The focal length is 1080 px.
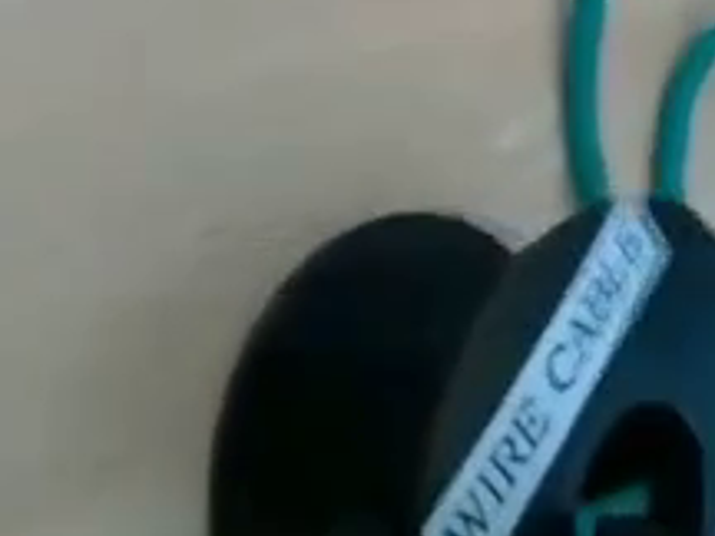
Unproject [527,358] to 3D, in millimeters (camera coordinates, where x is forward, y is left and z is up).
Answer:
(100, -16, -9)

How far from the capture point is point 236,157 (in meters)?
0.124

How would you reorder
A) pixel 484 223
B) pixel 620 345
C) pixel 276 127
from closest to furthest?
pixel 620 345
pixel 276 127
pixel 484 223

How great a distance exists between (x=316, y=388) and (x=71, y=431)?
2.9cm

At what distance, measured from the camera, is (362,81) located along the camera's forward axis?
138 mm

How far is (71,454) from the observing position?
0.107 m

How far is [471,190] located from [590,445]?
0.057 metres

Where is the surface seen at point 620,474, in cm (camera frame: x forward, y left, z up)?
(11.1, -2.8, -2.2)

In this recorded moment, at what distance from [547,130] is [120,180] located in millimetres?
76

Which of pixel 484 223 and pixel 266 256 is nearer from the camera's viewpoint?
pixel 266 256

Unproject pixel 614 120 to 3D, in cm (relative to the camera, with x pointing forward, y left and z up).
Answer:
(17.9, -4.2, 2.4)

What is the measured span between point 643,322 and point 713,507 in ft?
0.086

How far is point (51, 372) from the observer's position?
10.6 cm

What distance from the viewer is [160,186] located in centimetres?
11.6

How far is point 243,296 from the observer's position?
124mm

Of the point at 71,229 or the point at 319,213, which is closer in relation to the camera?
the point at 71,229

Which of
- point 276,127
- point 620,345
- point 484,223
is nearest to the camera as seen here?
point 620,345

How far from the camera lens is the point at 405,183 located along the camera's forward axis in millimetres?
143

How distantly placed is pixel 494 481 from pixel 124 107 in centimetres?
5.4

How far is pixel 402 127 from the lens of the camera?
0.143 metres

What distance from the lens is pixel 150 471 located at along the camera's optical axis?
114mm

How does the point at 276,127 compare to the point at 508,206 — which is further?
the point at 508,206
